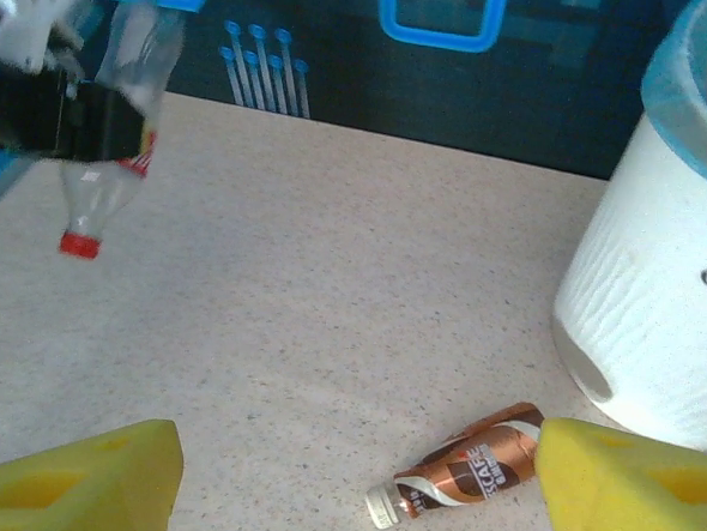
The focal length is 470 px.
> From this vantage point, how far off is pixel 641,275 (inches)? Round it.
12in.
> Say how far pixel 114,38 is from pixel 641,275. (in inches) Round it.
17in.
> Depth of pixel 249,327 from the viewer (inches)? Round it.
20in.
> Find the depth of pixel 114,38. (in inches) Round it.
15in.
